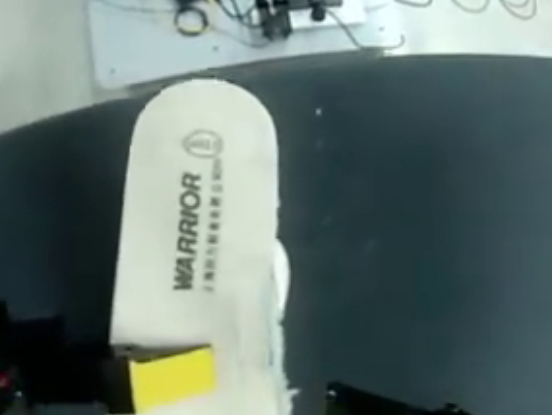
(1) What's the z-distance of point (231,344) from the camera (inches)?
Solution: 6.8 in
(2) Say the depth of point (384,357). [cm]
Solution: 32.7 cm
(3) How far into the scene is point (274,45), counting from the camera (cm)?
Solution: 94.7 cm
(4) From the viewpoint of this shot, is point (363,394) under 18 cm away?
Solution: yes
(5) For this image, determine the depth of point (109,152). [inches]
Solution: 12.8 in
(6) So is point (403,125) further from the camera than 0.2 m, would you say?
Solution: yes
